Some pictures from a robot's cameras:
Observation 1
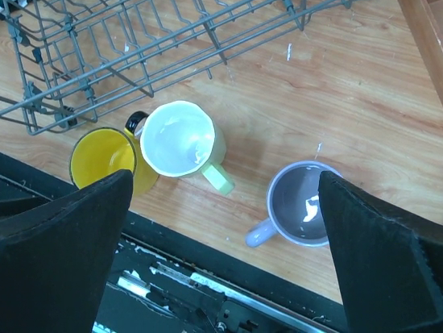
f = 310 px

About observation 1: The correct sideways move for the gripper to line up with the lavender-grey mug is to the right.
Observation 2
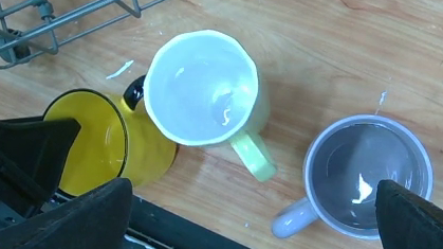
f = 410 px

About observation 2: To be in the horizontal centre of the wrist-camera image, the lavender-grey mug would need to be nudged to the left.
